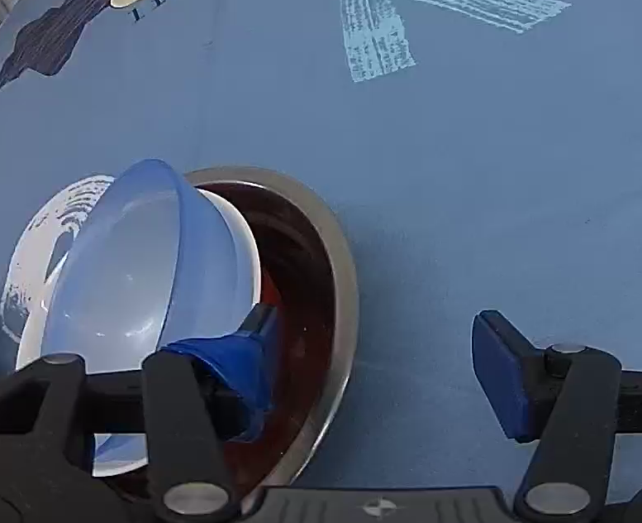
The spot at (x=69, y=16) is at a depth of 58.4 centimetres.
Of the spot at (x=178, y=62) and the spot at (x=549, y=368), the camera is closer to the spot at (x=549, y=368).
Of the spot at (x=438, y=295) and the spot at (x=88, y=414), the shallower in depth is the spot at (x=88, y=414).
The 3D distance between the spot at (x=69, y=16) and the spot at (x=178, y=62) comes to 28.0 centimetres.
